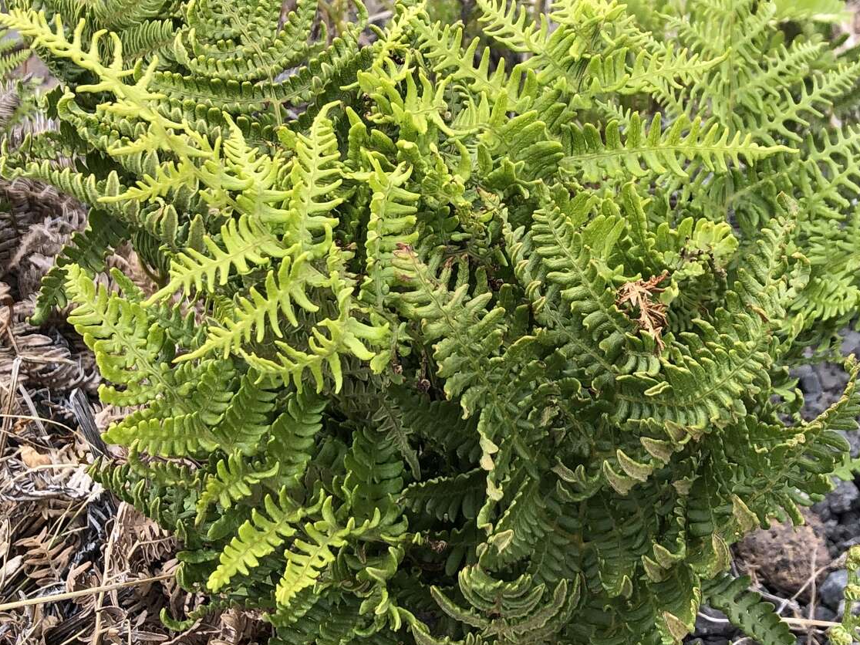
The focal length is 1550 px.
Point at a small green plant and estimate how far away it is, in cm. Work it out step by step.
Position in the image: (468, 305)
Edge pixels: (2, 21), (816, 495)
Size in pixels = √((816 - 2)² + (495 - 21)²) = 942 px
Physical size ≈ 38.5 cm
Depth = focal length × physical size / size in pixels = 1550 × 38.5 / 942 = 63.3 cm
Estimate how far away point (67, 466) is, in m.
0.789
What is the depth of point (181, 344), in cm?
63.7
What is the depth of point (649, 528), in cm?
63.3
